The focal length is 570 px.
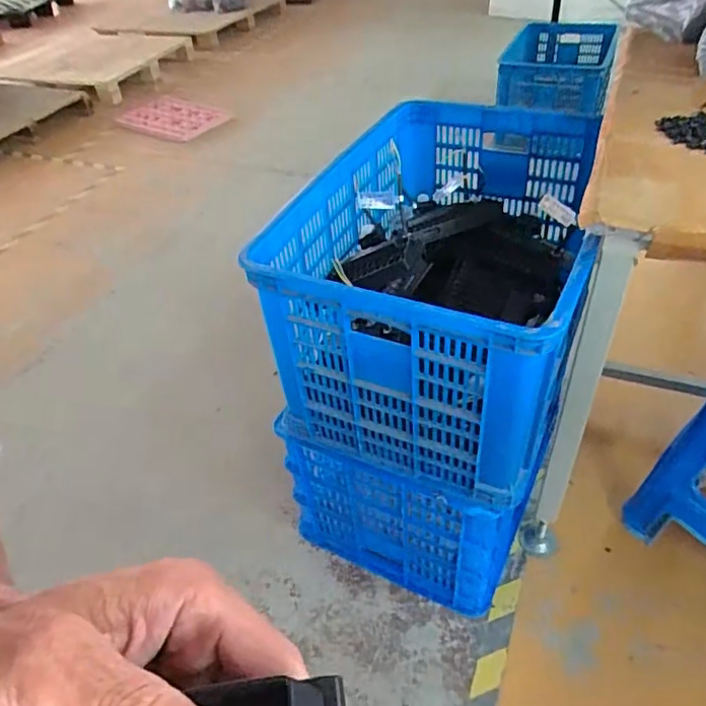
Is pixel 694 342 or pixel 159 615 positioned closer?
pixel 159 615

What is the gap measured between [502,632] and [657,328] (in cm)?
146.8

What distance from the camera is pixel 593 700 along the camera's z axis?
0.98 m

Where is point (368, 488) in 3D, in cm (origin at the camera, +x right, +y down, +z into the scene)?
(2.7, 23.2, 96.9)

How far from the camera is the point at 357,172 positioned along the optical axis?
1.03m

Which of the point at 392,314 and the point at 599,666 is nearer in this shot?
the point at 392,314

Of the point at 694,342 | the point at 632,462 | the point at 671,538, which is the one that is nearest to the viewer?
the point at 671,538

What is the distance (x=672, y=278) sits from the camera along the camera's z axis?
201.2 centimetres

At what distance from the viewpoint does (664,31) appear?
1.15 meters

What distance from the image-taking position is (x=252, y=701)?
0.16 meters

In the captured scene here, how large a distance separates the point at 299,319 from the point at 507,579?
2.408 ft

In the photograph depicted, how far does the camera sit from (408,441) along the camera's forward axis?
0.83 m

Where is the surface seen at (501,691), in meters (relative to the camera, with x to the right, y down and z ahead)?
(0.261, 0.595, 0.997)

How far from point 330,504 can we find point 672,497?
63.1 centimetres

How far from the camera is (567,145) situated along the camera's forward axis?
1054 mm

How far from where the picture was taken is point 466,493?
846 mm

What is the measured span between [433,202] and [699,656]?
0.95 metres

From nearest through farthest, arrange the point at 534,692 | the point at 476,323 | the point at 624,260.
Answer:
the point at 476,323 → the point at 624,260 → the point at 534,692

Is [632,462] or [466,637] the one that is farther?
[632,462]

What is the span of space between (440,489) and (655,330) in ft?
5.24

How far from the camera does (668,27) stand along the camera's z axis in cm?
113.9

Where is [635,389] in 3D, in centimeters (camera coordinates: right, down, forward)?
(67.3, 8.6, 135.0)

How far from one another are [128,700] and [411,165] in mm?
1140
